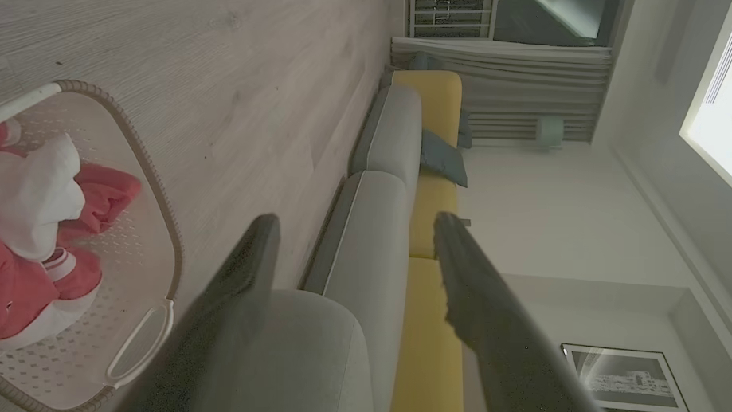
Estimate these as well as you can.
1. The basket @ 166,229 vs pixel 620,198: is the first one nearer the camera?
yep
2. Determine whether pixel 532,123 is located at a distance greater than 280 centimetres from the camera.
yep
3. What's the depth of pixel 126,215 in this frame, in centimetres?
roughly 48.6 centimetres
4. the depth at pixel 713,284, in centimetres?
roughly 291.5 centimetres
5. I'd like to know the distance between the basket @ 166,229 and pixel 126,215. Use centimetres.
roughly 5.1 centimetres
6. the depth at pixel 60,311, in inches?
roughly 18.2 inches
